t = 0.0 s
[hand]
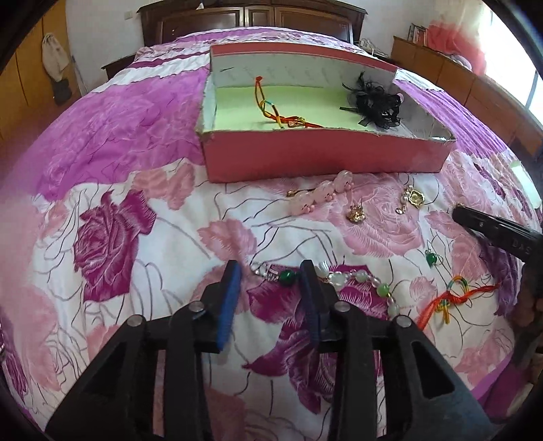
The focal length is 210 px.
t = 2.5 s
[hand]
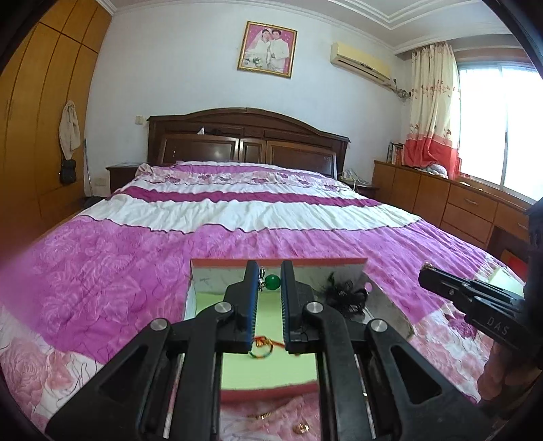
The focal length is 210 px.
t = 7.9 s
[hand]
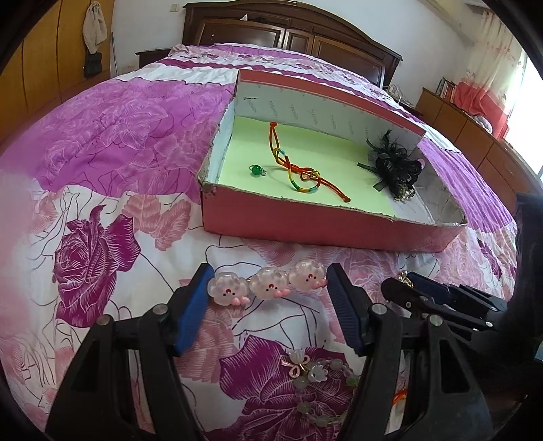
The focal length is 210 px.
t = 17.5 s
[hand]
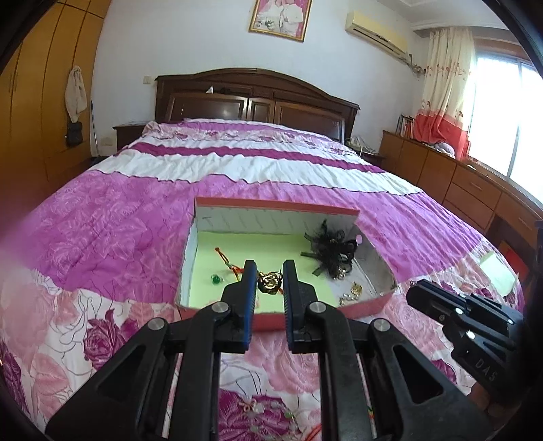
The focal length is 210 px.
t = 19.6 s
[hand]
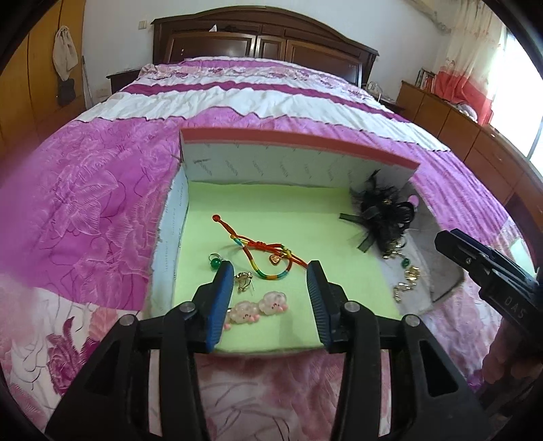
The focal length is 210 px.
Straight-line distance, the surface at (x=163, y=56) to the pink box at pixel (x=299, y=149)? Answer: 188.5 centimetres
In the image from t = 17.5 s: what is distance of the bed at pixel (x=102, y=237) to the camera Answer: 26.8 centimetres
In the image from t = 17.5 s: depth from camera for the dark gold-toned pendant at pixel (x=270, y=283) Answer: 12.5 centimetres
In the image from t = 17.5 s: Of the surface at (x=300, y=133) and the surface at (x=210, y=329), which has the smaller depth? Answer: the surface at (x=210, y=329)
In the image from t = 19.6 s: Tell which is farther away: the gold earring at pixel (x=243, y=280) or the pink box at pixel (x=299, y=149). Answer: the pink box
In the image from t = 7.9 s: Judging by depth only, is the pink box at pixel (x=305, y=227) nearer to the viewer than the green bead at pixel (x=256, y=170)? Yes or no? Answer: yes
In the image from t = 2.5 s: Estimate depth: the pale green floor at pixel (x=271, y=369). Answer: 19.3 centimetres
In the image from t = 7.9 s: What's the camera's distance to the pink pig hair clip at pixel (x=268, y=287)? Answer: 10.4 centimetres
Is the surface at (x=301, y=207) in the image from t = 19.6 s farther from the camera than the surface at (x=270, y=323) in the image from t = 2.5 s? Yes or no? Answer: no
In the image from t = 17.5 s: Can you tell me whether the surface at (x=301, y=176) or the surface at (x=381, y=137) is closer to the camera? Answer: the surface at (x=301, y=176)
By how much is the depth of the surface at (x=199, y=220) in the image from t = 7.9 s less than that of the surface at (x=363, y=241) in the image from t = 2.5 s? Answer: 43.5 centimetres
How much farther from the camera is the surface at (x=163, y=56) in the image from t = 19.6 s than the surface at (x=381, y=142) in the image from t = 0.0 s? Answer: 106.6 centimetres
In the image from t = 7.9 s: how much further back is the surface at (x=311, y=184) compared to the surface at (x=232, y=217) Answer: 7.4 centimetres
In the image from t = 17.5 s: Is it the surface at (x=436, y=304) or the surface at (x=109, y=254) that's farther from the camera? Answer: the surface at (x=109, y=254)
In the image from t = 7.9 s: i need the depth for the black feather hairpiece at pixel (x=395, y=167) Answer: 22.6 centimetres
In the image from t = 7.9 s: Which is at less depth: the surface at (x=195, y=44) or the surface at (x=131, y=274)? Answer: the surface at (x=131, y=274)
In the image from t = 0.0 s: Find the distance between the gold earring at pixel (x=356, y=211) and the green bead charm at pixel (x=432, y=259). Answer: 7.4 centimetres
